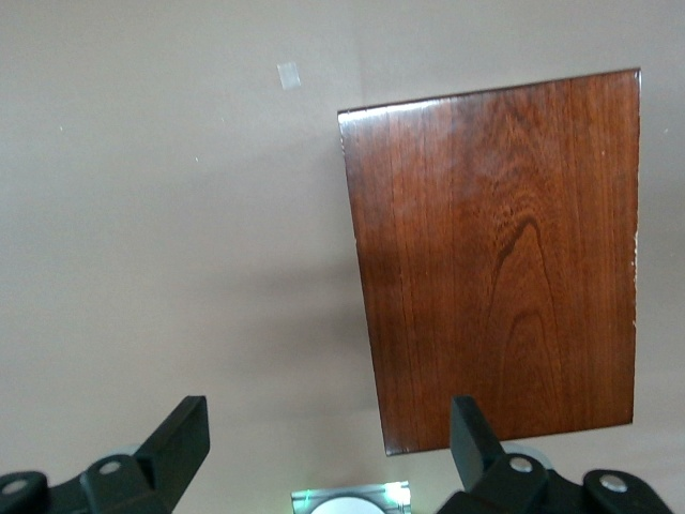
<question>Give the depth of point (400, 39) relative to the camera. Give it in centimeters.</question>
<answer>52.5 cm</answer>
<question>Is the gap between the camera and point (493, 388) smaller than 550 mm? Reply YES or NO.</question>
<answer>YES</answer>
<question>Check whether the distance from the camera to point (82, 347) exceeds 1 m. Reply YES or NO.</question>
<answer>NO</answer>
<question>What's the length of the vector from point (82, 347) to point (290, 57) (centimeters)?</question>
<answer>51.9 cm</answer>
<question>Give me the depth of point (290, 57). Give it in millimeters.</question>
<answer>530 mm</answer>
